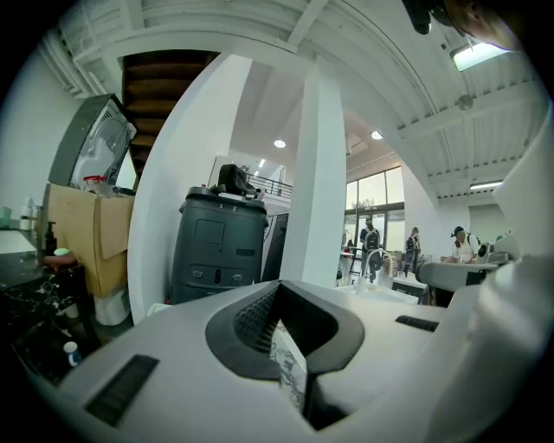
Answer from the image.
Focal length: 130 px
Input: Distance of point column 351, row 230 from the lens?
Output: roughly 582.2 centimetres
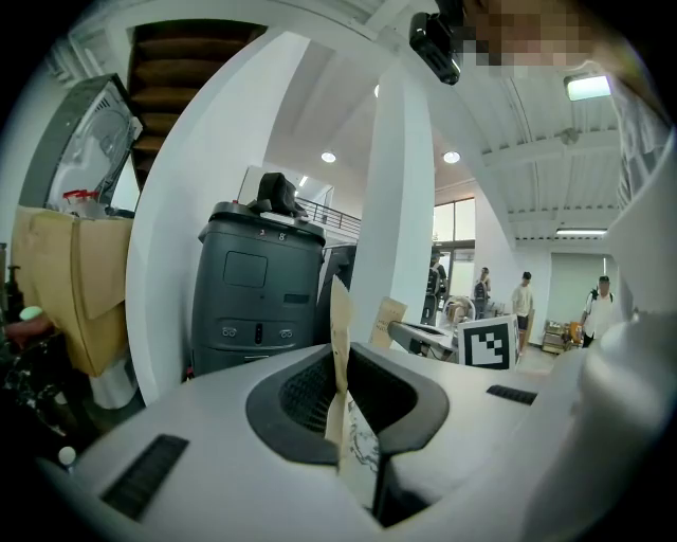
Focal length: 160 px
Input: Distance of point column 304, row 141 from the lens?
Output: roughly 457.6 centimetres
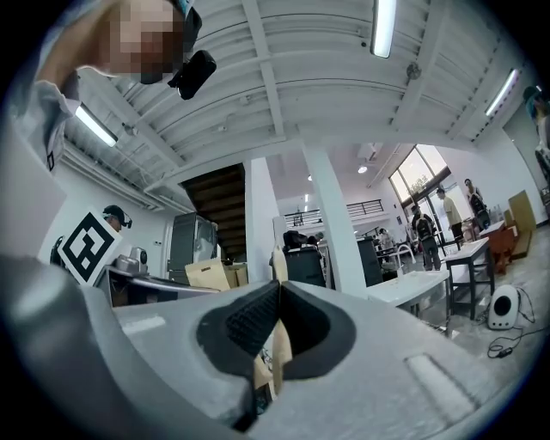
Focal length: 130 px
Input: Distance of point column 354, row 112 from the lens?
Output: roughly 135.8 centimetres
